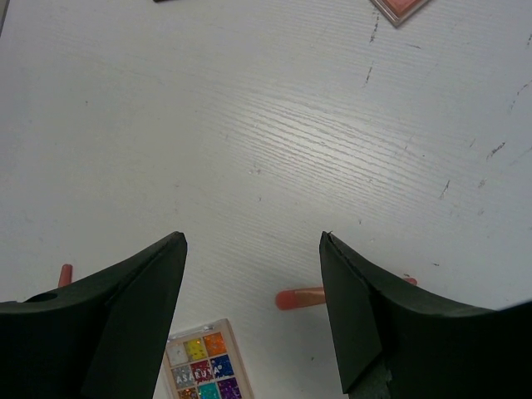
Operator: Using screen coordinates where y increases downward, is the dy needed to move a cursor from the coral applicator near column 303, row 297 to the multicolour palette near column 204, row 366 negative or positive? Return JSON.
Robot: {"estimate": "positive"}
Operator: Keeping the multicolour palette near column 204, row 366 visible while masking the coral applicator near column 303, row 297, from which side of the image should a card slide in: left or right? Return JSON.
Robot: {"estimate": "right"}
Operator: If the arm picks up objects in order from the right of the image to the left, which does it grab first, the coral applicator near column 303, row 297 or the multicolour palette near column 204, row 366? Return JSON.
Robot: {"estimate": "the coral applicator"}
